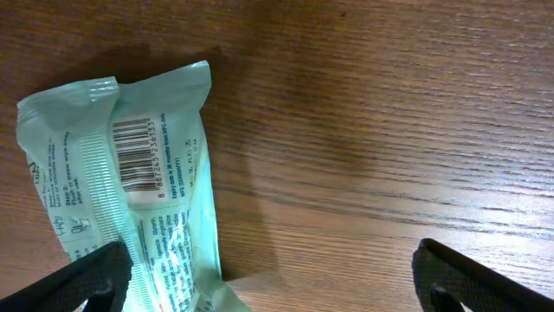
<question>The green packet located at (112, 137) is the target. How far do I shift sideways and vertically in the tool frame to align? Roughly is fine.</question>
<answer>To center the green packet located at (112, 137) on the tool axis, the gripper moves 0.06 m to the left and 0.04 m up.</answer>
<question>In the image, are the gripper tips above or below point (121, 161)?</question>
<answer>In the image, the gripper tips are below point (121, 161).</answer>
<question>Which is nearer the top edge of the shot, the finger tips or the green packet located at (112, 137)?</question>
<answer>The green packet located at (112, 137) is nearer the top of the shot than the finger tips.</answer>
